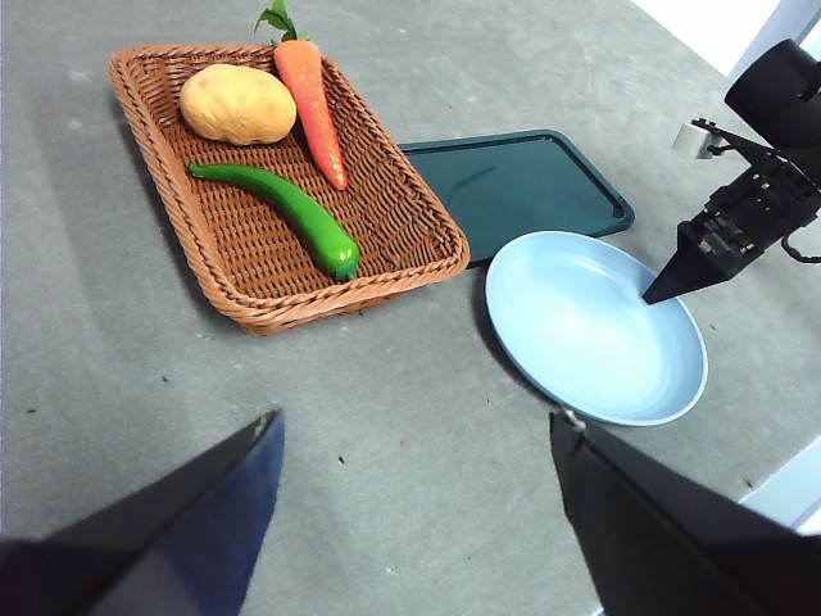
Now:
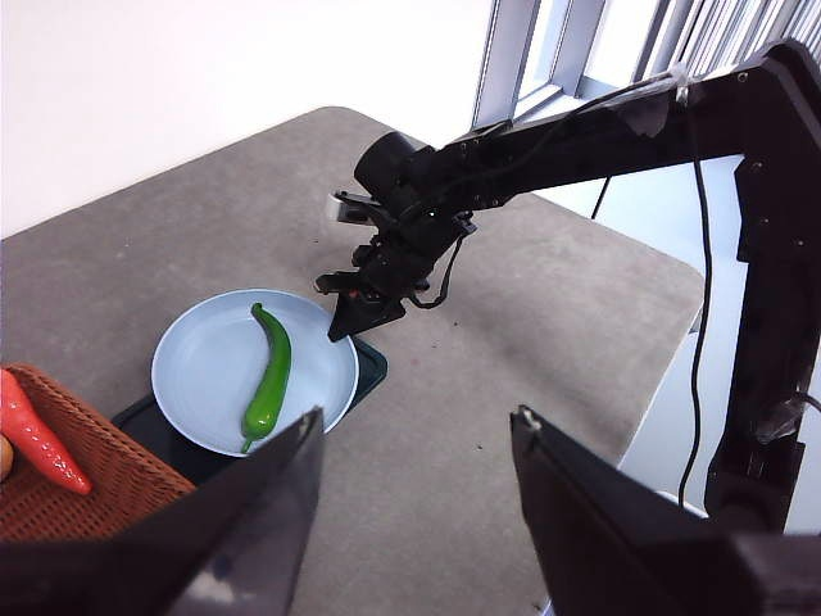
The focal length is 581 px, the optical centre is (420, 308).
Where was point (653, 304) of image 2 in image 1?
out of view
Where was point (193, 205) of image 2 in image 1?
[471, 20]
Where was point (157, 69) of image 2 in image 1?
out of view
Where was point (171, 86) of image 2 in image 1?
out of view
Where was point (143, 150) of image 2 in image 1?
out of view
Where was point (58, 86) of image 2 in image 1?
out of view
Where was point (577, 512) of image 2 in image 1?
on the gripper
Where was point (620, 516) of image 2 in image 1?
on the gripper
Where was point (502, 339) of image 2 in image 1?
hidden
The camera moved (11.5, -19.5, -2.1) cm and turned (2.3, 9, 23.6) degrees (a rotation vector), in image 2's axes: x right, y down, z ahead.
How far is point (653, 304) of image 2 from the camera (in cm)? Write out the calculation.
Match in image 1: out of view, so can't triangulate
Depth ~ 83.6 cm
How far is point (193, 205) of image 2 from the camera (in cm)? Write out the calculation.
Match in image 1: (471, 20)
Lens distortion: small
Without the rotation = (471, 20) rotated by (-2.3, -9, -23.6) degrees = (268, 66)
Parallax in y = 66 - 205 = -139 px
Pixels from centre = 66 - 308 = -242 px
Depth = (focal length * move down - pixels from centre * move ahead) / parallax = (581 * (-19.5) - (-242) * (-2.1)) / (-139) = (-11329.5 - 508.2) / (-139) = -11837.7 / (-139) = 85.2 cm
